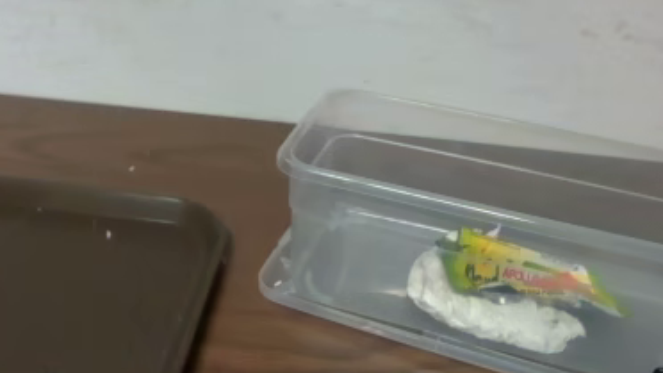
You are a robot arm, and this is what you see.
Input: Can you tell how far the surface at (148, 141) is from the camera?
Output: Roughly 0.549 meters
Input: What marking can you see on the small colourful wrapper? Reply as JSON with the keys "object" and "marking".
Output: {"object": "wrapper", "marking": "printed lettering"}
Input: So how far away from us is the tub seen at (350, 206) in this picture?
Output: Roughly 0.327 meters
Input: Who is nearer to the camera, the surface at (572, 211) or the surface at (107, 41)?
Output: The surface at (572, 211)
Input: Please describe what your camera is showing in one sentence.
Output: A clear plastic container with a yellow and green wrapper and a crumpled white item showing in it sits beside a dark brown tray on a brown table, with a pale wall behind.
Input: The surface at (291, 350) is how far from the camera?
Output: Roughly 0.331 meters
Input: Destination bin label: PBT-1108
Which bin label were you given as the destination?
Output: PBT-1108
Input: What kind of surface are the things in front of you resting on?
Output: A brown wood-look tabletop
